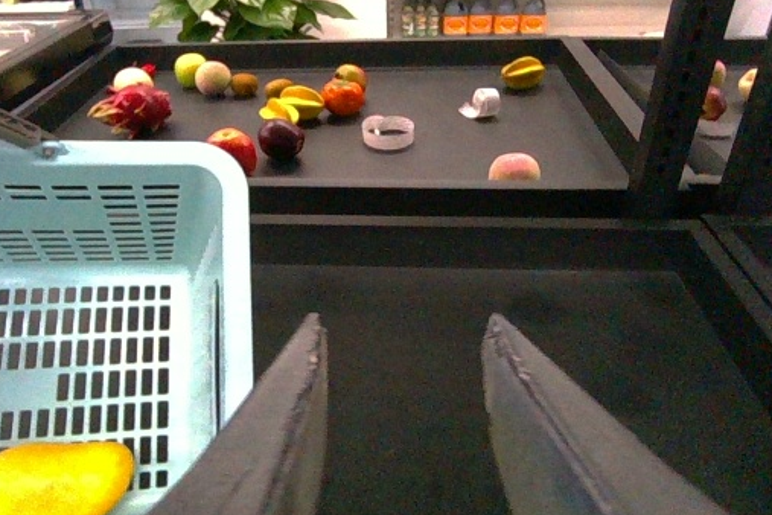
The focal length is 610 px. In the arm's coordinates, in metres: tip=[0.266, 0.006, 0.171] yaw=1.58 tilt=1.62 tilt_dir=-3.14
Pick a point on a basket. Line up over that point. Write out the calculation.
Basket: pixel (227, 279)
Spot straight below the gripper: below the picture
Error right in the picture ≈ -0.088 m
Error up in the picture ≈ 0.238 m
Picture right, in the arm's axes = (cos(yaw), sin(yaw)) = (cos(1.58), sin(1.58)) = (-0.009, 1.000)
Picture up, in the arm's axes = (-sin(yaw), cos(yaw)) = (-1.000, -0.009)
Move = error right × picture right + error up × picture up = -0.088 × (-0.009, 1.000) + 0.238 × (-1.000, -0.009) = (-0.237, -0.090) m
Target = tip + move = (0.266, 0.006) + (-0.237, -0.090) = (0.029, -0.084) m
Length of the move = √((-0.237)² + (-0.090)²) = 0.254 m
Lined up before moving (within 0.02 m)? 0.254 ≥ 0.02, so no
